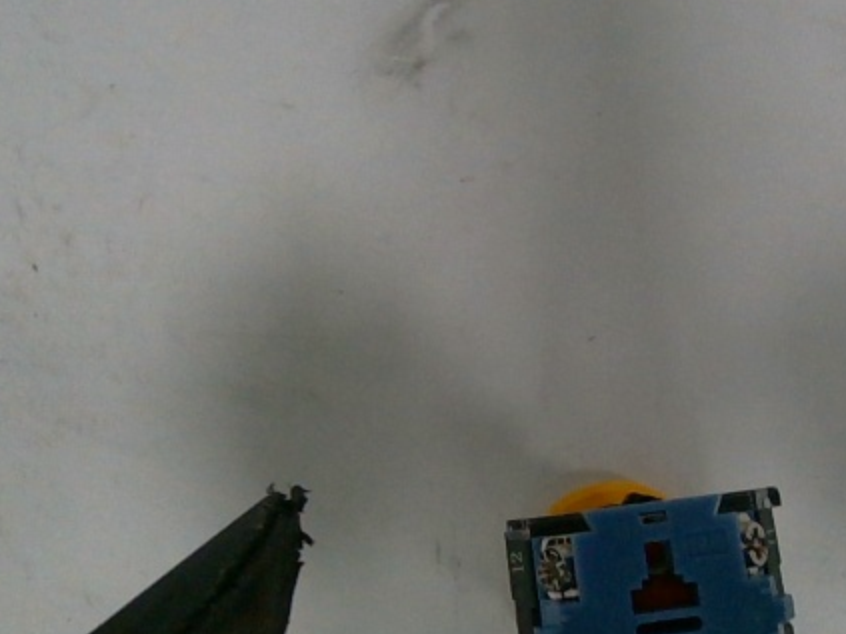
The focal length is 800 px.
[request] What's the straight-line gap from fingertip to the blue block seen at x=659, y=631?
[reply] about 1.7 centimetres
